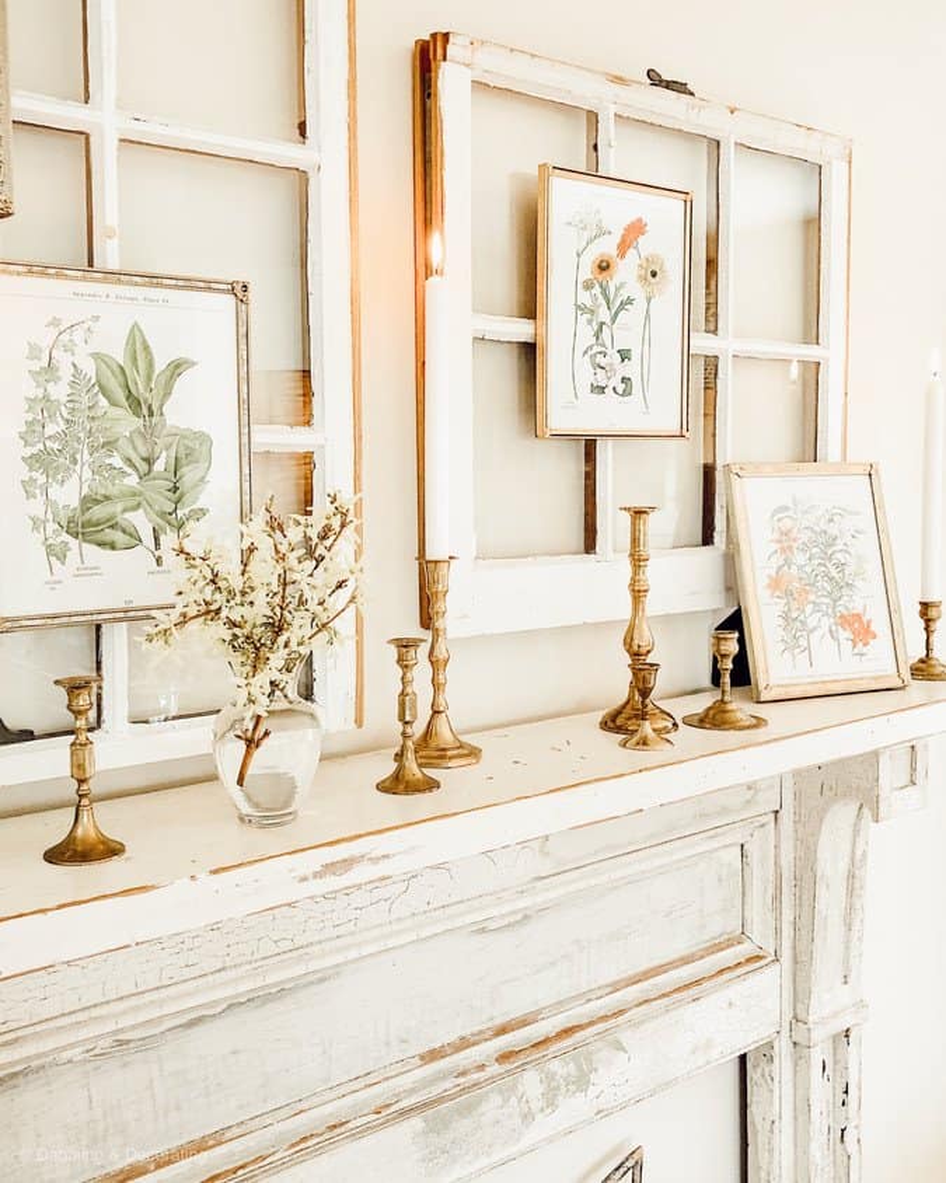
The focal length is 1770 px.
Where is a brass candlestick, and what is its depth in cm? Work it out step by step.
Pixel: (636, 631)
Endpoints: (634, 732), (639, 505)
Span in the image = √((639 - 634)² + (732 - 505)²) = 227 px
Actual span ≈ 21.8 cm
Distance = focal length × actual span / span in the image = 1770 × 21.8 / 227 = 170.0 cm
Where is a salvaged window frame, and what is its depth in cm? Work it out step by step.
Pixel: (449, 213)
Endpoints: (592, 70), (613, 617)
Span in the image = √((613 - 592)² + (617 - 70)²) = 547 px
Actual span ≈ 53.3 cm
Distance = focal length × actual span / span in the image = 1770 × 53.3 / 547 = 172.5 cm
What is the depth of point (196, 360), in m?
1.481
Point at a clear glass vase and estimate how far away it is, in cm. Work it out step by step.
Pixel: (268, 758)
Endpoints: (252, 824), (282, 698)
Span in the image = √((282 - 252)² + (824 - 698)²) = 130 px
Actual span ≈ 10.3 cm
Distance = focal length × actual span / span in the image = 1770 × 10.3 / 130 = 140.2 cm
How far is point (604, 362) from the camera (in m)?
1.735
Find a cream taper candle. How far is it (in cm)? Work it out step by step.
Pixel: (437, 412)
Endpoints: (435, 233), (437, 558)
Span in the image = √((437 - 435)² + (558 - 233)²) = 325 px
Actual span ≈ 28.3 cm
Distance = focal length × actual span / span in the image = 1770 × 28.3 / 325 = 154.1 cm
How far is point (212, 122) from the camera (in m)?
1.496
